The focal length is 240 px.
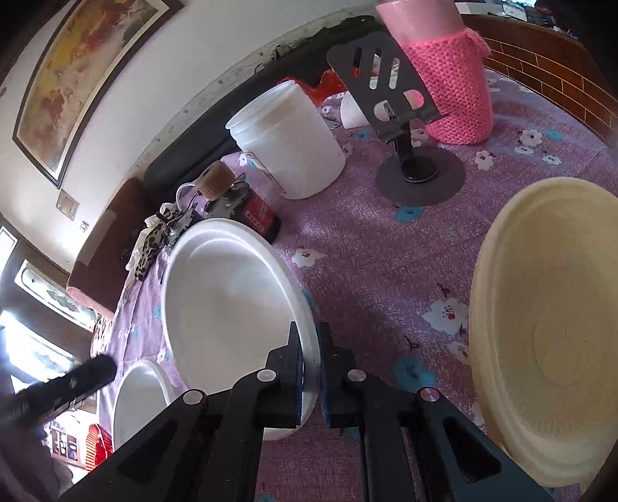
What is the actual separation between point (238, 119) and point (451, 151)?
20.4cm

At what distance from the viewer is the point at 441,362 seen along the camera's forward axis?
0.328ft

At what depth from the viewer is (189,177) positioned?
1.254 m

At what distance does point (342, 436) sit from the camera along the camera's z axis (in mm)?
111

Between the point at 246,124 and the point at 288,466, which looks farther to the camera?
the point at 246,124

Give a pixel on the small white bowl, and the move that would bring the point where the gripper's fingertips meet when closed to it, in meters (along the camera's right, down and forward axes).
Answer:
(228,309), offset (-0.054, -0.007, 0.028)

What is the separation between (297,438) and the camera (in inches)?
4.83

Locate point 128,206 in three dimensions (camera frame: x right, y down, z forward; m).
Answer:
(-1.236, -0.420, 1.278)

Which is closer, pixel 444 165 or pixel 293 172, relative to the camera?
pixel 444 165

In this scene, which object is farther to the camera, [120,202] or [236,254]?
[120,202]

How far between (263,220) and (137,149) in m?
1.782

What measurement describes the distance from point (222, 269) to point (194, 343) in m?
0.062

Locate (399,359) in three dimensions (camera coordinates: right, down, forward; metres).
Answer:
(0.051, 0.051, 0.115)

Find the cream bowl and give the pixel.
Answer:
[549, 340]

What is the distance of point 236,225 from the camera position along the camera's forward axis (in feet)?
0.374

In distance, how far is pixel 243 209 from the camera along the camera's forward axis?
0.202 metres

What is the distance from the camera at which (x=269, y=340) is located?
0.147 m

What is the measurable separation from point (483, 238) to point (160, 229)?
535 mm

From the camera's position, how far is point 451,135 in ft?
0.529
